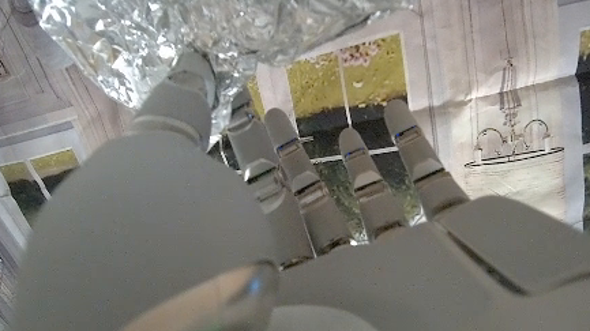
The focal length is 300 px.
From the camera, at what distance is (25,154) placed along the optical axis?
1.709ft

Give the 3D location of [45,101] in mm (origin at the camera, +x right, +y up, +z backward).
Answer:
(-387, 91, -483)

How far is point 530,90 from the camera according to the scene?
34.6cm

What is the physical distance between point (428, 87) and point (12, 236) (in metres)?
0.770

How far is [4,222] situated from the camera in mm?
585

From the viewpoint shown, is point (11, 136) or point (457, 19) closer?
point (457, 19)

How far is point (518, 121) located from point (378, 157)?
0.544 ft

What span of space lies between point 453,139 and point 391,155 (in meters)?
0.074

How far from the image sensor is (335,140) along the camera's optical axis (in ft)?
1.327

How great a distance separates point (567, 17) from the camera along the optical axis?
33.0 cm

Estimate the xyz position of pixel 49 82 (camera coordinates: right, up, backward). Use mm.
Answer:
(-370, 115, -471)

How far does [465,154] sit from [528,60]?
0.115m

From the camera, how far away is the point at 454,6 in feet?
1.122

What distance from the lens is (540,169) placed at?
0.361m

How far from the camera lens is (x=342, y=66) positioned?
1.258 feet

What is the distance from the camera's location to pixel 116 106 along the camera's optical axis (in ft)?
1.545

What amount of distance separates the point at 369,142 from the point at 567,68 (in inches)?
9.11

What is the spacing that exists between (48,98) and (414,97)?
21.25 inches

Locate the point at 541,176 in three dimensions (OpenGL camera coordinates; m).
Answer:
(0.302, -0.012, -0.363)

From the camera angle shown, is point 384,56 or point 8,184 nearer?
point 384,56

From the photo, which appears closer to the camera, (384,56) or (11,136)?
(384,56)
